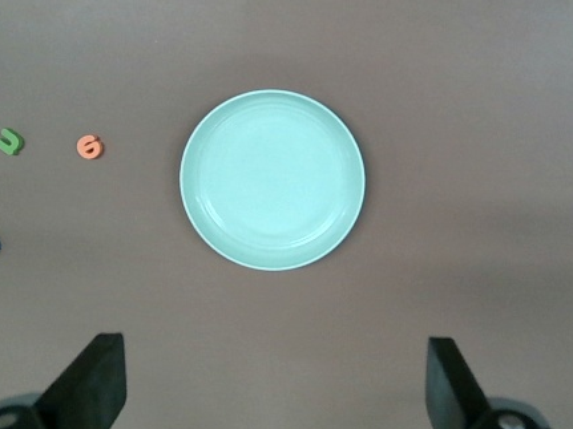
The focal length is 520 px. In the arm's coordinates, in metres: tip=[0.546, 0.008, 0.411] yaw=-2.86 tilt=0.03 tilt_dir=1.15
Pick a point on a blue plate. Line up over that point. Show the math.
Blue plate: at (271, 162)
Where the gripper would land: (308, 164)
Offset right in the image ≈ -0.040 m
Offset up in the image ≈ 0.002 m
Image right, in the arm's axes = (cos(yaw), sin(yaw)) = (cos(-2.86), sin(-2.86)) = (-0.961, -0.278)
Image up, in the arm's axes = (-sin(yaw), cos(yaw)) = (0.278, -0.961)
Move = offset right × image right + offset up × image up = -0.040 × (-0.961, -0.278) + 0.002 × (0.278, -0.961) = (0.039, 0.009) m
New position = tip + move = (0.546, 0.008) + (0.039, 0.009) = (0.585, 0.017) m
Length of the move = √(0.039² + 0.009²) = 0.040 m
Lined up to begin with (within 0.02 m)? 0.040 ≥ 0.02, so no
